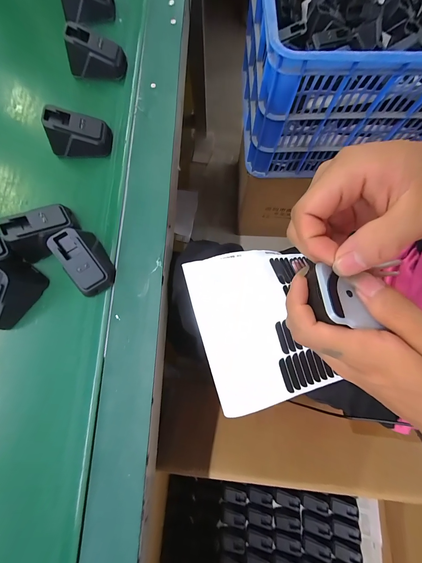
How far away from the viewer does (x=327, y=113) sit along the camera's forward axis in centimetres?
47.2

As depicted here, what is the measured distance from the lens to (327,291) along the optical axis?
0.155m

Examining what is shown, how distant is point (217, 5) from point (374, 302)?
5.231 feet

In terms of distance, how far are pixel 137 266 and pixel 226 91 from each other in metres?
1.318

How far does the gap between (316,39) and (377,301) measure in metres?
0.512

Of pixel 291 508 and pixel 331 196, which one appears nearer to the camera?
pixel 331 196

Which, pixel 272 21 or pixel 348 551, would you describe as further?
pixel 348 551

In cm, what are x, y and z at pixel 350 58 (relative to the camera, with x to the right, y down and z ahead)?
(20.9, -33.3, 36.7)

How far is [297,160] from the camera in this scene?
608mm

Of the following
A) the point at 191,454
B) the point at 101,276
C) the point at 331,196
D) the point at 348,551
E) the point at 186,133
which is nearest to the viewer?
the point at 331,196

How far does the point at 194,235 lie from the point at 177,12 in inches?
27.84

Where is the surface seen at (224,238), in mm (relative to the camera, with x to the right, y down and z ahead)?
(59, -183, 1048)

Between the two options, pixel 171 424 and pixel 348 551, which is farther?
pixel 348 551

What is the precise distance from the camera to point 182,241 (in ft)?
3.399

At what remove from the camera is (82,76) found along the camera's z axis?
0.329 meters

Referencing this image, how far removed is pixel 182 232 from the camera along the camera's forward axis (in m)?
1.021

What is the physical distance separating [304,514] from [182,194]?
1.065 metres

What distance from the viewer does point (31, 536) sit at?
4.451 feet

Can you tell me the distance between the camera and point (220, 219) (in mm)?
1185

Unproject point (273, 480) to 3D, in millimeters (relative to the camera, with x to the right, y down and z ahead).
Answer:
(118, 378, 468)

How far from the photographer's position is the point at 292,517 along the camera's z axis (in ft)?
2.050

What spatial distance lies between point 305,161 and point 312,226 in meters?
0.553

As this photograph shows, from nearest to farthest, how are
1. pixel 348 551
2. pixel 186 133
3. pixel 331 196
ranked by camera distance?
pixel 331 196 < pixel 348 551 < pixel 186 133
